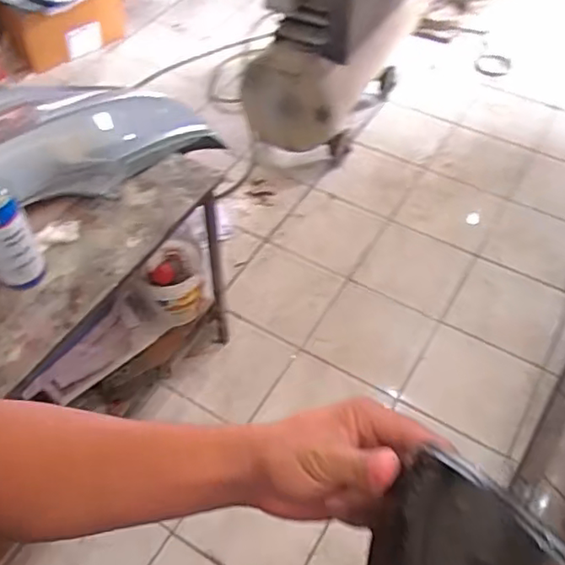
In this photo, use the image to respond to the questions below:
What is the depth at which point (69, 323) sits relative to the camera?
1.08 metres

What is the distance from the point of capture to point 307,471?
357mm

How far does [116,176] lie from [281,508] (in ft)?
3.44

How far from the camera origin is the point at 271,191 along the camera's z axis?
2.32 meters

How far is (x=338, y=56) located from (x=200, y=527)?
1588 mm

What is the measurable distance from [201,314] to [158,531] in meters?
0.57

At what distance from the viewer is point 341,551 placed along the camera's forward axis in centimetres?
143.7

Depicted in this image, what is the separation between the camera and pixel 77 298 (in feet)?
3.69

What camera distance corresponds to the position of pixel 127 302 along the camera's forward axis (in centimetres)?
154.5

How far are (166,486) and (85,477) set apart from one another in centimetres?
5.4

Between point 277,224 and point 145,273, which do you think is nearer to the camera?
point 145,273

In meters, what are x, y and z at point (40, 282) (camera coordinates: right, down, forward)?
(-0.461, 0.001, 1.126)

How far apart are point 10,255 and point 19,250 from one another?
2.1cm

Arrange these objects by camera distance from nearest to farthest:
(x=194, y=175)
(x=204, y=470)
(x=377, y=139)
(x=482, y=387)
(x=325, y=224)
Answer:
(x=204, y=470)
(x=194, y=175)
(x=482, y=387)
(x=325, y=224)
(x=377, y=139)

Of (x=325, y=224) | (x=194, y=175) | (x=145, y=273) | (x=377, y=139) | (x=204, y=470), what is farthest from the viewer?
(x=377, y=139)

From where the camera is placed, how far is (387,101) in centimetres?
275.0

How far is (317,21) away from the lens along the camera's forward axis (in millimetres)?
1963

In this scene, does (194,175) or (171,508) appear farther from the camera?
(194,175)

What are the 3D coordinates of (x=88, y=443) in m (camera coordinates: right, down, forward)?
(-0.133, 0.110, 0.405)

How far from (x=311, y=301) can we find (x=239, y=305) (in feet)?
0.83

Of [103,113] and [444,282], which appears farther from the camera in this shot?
[444,282]

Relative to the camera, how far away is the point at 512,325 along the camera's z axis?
6.458ft

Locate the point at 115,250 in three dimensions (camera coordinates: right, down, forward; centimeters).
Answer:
(-33.1, -6.4, 118.1)
